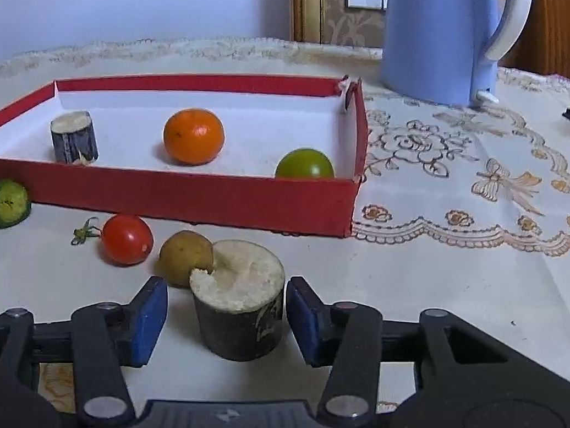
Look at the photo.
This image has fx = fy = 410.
1. Sweeping your eyes across from the left edge, would the small red tomato at (126,237) be seen before or after the midpoint?
Before
2. Suppose the robot wants the small red tomato at (126,237) dead centre in its view. Should it rotate the camera right or left?
Left
